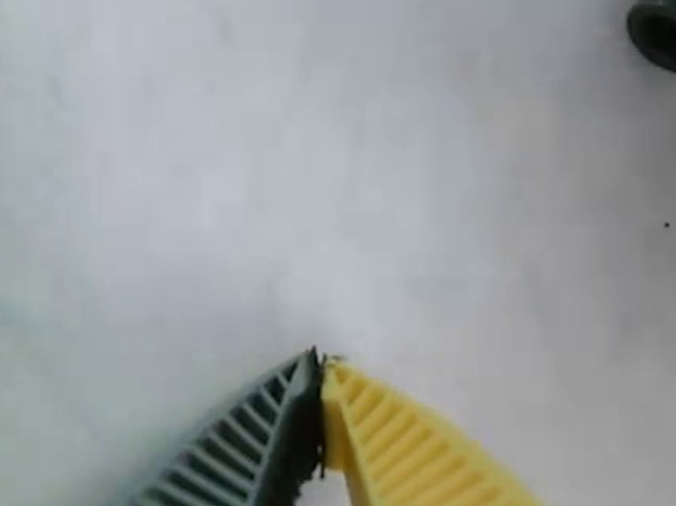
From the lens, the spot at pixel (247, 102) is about 14.2 centimetres away.
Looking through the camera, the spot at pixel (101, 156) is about 14.2 centimetres away.
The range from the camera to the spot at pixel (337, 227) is 14.0 centimetres.
